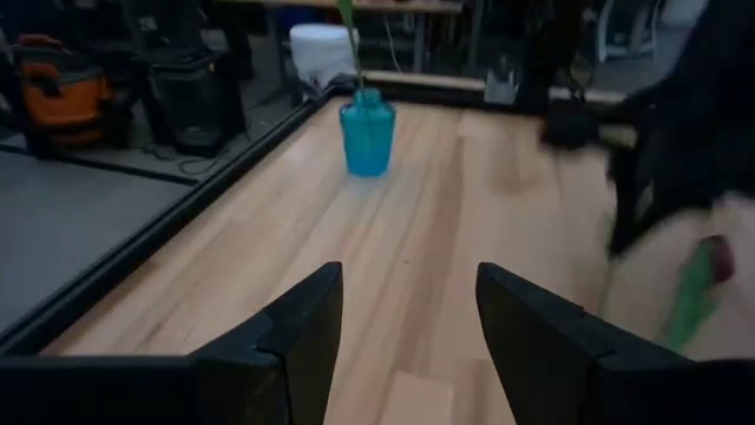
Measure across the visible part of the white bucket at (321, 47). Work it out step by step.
Physical span ≈ 38.0 cm
Edge pixels: (294, 59), (351, 48)
Span in the image = √((351 - 294)² + (59 - 48)²) = 58 px
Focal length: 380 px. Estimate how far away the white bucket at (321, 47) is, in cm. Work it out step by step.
Depth = focal length · physical span / span in the image = 380 · 38.0 / 58 = 249.0 cm
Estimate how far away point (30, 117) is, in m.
2.127
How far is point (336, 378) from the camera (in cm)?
26.3
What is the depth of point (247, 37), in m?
3.214
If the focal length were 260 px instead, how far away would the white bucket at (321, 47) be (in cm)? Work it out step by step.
Depth = focal length · physical span / span in the image = 260 · 38.0 / 58 = 170.3 cm
